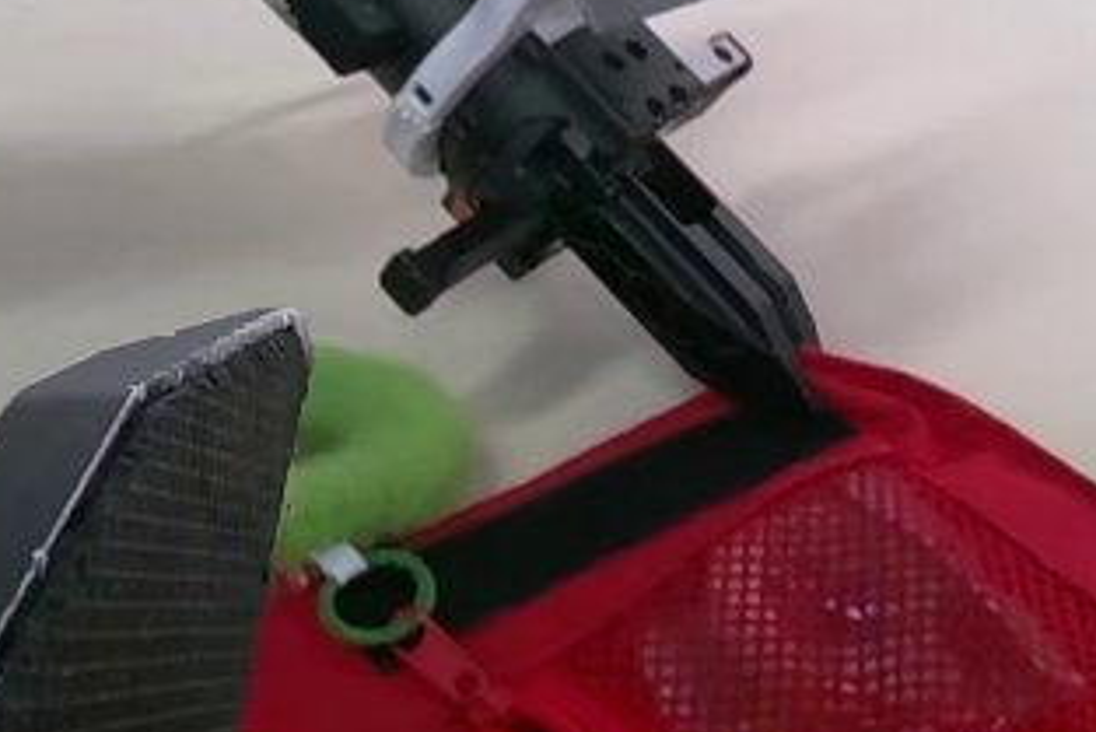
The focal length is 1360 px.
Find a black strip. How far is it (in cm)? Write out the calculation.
Position in the image: (526, 551)
Endpoints: (437, 593), (825, 414)
Apparent span = sqrt((825 - 437)^2 + (593 - 414)^2) = 427 px
Real span ≈ 9.4 cm
Depth = focal length * real span / apparent span = 1360 * 9.4 / 427 = 29.9 cm
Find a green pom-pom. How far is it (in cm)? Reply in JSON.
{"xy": [386, 439], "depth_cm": 28.6}
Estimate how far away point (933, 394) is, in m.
0.302
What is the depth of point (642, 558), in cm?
27.4
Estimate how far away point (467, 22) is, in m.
0.298
